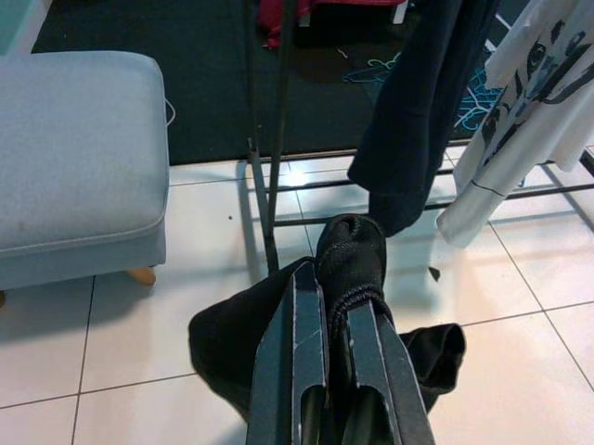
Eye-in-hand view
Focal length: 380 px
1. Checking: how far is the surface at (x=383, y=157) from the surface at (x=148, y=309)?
about 628 millimetres
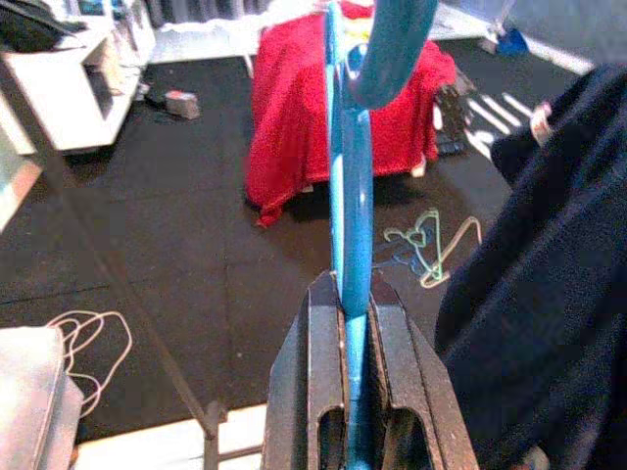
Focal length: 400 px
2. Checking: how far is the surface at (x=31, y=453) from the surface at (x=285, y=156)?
about 945 millimetres
